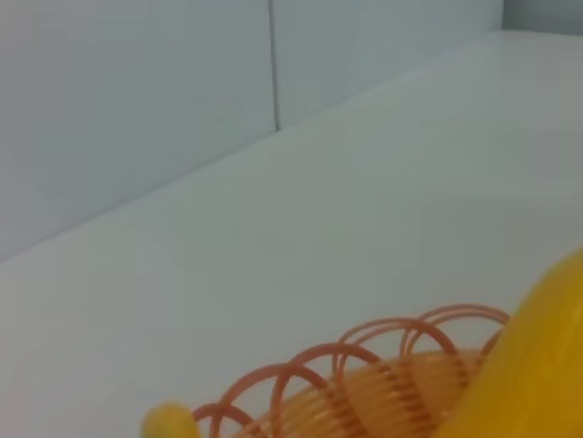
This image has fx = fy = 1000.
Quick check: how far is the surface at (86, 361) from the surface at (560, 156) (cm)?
I'd say 33.0cm.
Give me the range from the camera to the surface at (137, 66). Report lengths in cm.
About 55.9cm from the camera.
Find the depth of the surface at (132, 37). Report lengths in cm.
55.1cm from the camera.
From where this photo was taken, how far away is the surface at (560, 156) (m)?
Maybe 0.623m.
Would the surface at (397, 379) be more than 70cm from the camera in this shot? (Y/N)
N.
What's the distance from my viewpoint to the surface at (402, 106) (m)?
About 0.725m from the camera.
